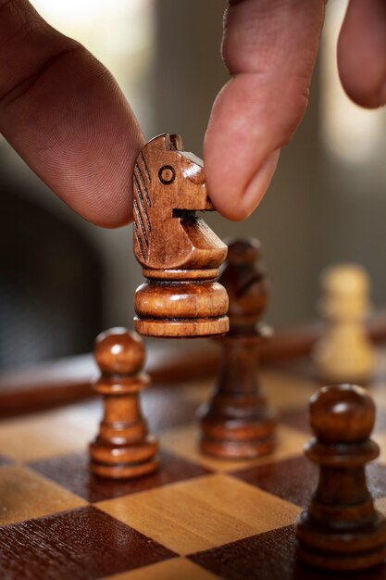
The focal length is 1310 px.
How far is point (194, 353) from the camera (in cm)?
39.0
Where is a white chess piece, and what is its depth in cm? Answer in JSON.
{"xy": [344, 326], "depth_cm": 39.5}
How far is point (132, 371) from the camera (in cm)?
29.6
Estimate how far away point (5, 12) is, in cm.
26.3
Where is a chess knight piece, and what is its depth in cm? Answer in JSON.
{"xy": [176, 245], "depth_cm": 24.9}
